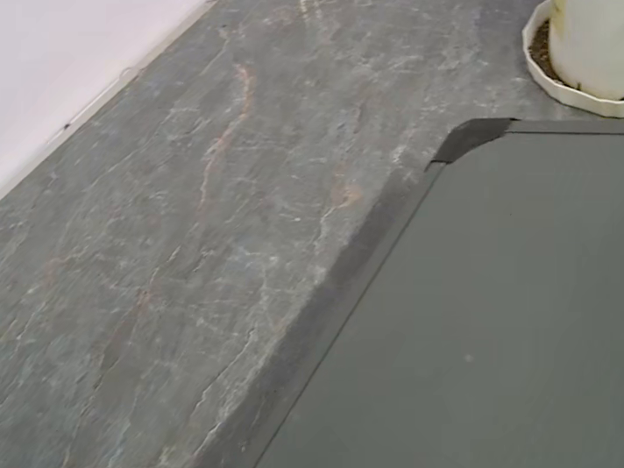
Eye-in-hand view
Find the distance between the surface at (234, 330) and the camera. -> ~443 mm
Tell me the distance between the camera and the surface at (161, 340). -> ~454 mm
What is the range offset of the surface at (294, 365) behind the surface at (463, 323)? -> ~141 mm
